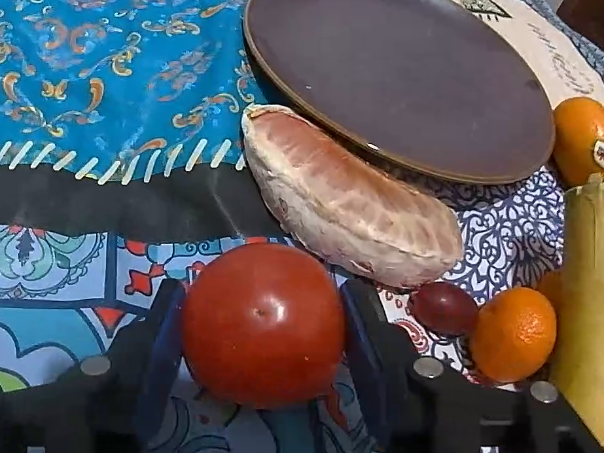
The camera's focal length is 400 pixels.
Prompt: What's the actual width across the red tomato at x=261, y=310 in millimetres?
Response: 42 millimeters

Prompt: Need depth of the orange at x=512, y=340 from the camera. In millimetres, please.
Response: 115 millimeters

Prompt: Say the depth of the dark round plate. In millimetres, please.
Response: 221 millimeters

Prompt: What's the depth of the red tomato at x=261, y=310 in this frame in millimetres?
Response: 96 millimeters

